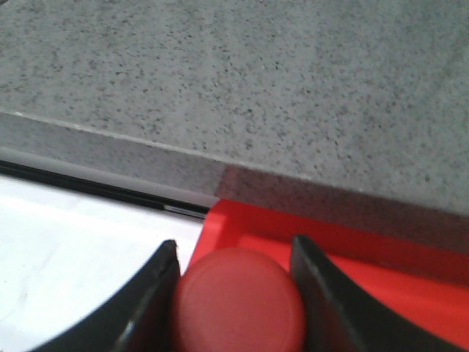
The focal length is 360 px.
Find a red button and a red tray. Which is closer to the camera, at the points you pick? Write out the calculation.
Red button: pixel (237, 302), depth ≈ 9.1 cm
Red tray: pixel (419, 280), depth ≈ 25.8 cm
Comparison: 9.1 < 25.8
Closer to the camera: red button
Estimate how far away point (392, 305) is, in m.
0.248
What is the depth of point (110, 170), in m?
0.242
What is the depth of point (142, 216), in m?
0.292
